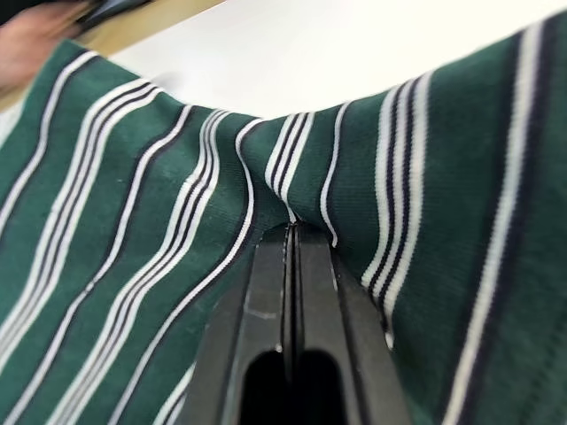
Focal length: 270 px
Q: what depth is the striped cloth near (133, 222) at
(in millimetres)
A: 113 millimetres.
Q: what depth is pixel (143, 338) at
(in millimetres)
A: 102 millimetres.
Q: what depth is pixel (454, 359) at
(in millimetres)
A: 65 millimetres.
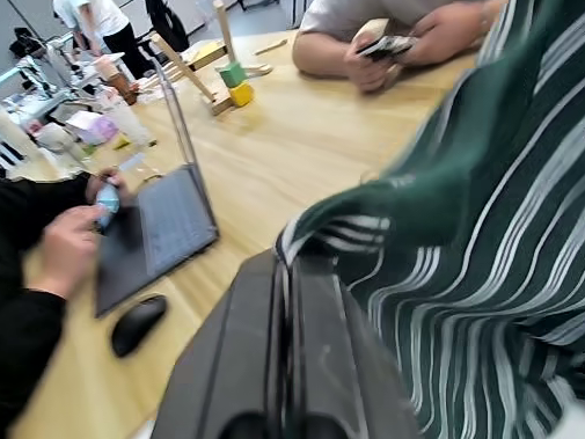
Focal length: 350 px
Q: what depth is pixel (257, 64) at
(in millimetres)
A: 1109 millimetres.
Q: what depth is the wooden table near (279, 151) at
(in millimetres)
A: 666 millimetres.
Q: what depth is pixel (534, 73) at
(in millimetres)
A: 119 millimetres.
